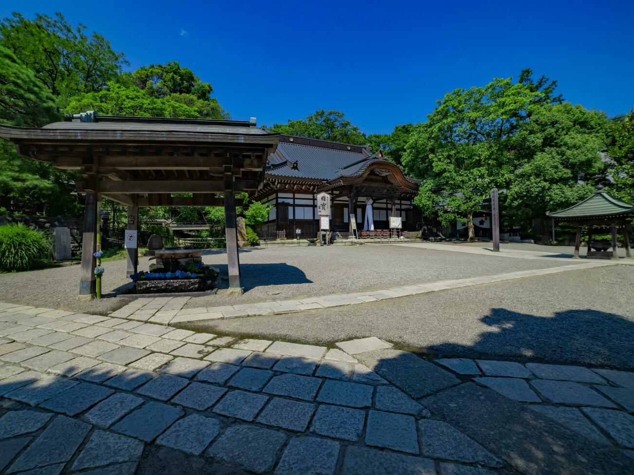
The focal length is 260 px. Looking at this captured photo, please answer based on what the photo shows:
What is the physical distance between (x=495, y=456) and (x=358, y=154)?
2710 cm

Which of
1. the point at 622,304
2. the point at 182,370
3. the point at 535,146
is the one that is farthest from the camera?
the point at 535,146

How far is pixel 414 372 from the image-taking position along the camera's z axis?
8.05 ft

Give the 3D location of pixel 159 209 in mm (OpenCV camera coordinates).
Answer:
(-10788, -1932, 17154)

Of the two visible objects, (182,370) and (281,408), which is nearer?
(281,408)

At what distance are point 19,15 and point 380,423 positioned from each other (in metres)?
26.4

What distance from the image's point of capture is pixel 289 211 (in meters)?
19.1

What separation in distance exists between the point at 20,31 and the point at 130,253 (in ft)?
63.1

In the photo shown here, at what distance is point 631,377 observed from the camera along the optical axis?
96.9 inches

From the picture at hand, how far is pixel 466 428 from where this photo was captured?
1.75 m

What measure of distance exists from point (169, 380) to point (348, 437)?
1592 mm

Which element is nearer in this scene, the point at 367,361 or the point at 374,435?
the point at 374,435

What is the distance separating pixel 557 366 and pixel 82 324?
5747 millimetres

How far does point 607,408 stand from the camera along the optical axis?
198cm

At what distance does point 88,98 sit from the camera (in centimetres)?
1130

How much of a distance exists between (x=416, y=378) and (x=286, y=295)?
3397 mm

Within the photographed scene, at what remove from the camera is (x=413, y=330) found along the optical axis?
3.59 meters

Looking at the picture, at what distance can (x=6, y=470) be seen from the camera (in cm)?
132

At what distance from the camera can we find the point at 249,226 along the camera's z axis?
694 inches

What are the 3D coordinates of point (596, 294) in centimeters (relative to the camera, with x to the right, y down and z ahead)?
(542, 112, 541)

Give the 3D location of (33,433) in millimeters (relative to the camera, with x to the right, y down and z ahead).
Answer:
(-1836, 1266, 1581)

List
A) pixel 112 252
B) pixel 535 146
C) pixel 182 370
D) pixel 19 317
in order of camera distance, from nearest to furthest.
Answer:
pixel 182 370 < pixel 19 317 < pixel 112 252 < pixel 535 146

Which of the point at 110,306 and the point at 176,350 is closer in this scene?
the point at 176,350
